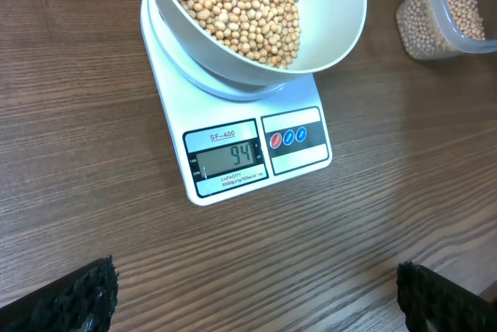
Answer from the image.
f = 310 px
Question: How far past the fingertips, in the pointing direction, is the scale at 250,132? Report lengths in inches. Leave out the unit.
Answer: 7.3

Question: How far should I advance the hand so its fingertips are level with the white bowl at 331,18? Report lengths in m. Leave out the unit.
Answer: 0.222

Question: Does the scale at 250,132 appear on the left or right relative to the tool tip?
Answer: left

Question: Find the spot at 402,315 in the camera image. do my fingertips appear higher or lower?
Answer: Higher

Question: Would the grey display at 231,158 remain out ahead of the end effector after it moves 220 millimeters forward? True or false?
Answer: False

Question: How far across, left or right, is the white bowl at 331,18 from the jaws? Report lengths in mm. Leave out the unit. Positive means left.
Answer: -58

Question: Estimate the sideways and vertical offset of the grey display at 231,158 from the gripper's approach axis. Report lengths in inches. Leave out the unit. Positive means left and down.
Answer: 1.1, 1.3

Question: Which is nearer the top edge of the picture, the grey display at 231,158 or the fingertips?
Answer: The grey display at 231,158

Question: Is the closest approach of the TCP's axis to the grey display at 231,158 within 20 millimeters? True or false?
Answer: False

